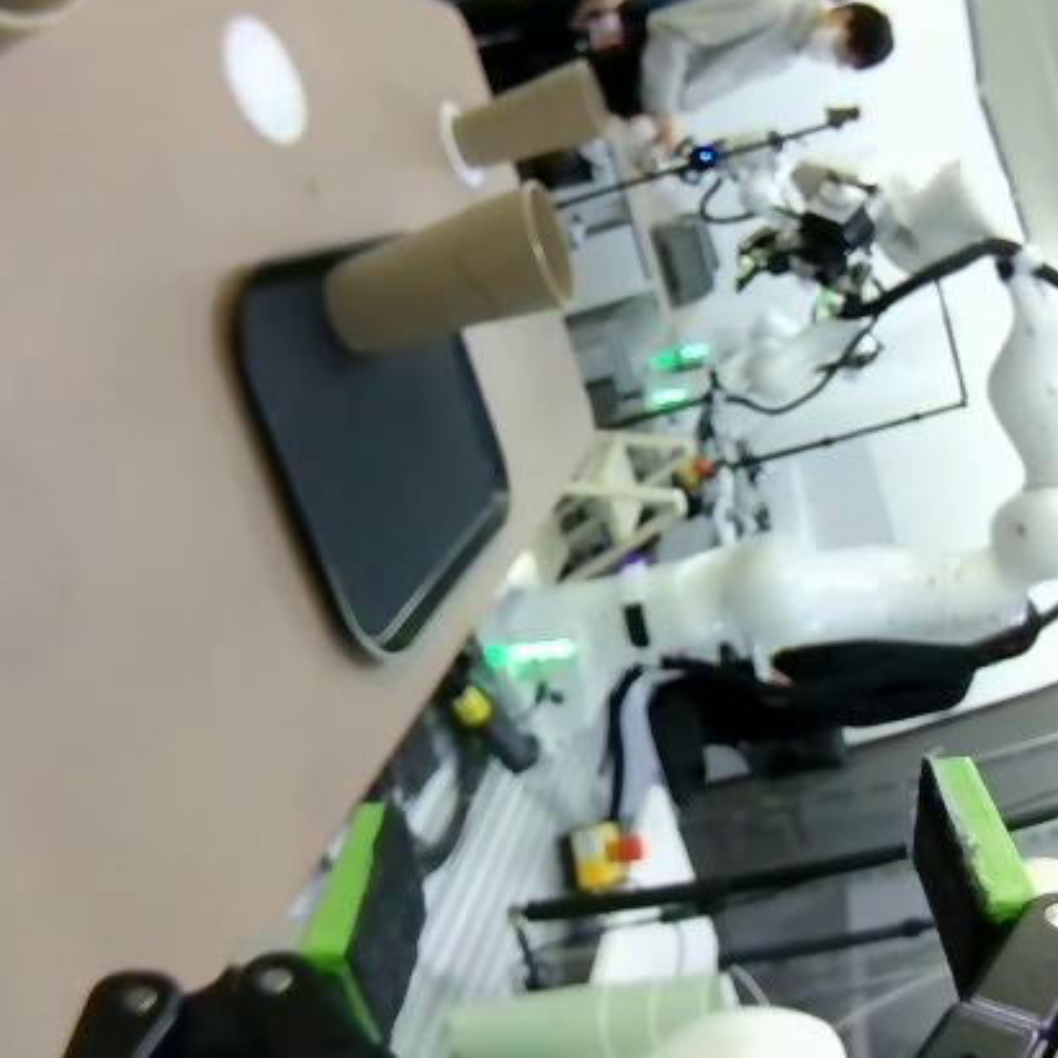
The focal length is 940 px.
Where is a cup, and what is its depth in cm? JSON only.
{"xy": [495, 261], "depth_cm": 57.3}
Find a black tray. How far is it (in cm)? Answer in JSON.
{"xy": [379, 446], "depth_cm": 65.3}
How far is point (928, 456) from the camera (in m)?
3.391
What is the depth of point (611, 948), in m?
1.039
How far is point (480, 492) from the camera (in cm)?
81.2
